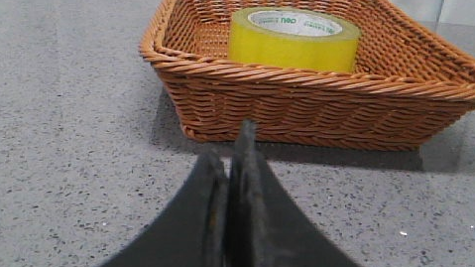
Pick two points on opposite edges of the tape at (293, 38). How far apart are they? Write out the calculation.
Real size ~ 10.4 cm
Edges: (230, 31), (357, 44)
Size in the image = sqrt((357 - 230)**2 + (44 - 31)**2) = 128 px
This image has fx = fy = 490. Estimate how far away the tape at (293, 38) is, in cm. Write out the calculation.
Depth = focal length * real size / size in the image = 490 * 10.4 / 128 = 39.8 cm
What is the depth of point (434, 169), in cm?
33.7
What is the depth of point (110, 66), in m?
0.459
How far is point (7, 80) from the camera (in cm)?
40.4
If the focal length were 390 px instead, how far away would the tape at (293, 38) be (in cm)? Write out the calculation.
Depth = focal length * real size / size in the image = 390 * 10.4 / 128 = 31.7 cm
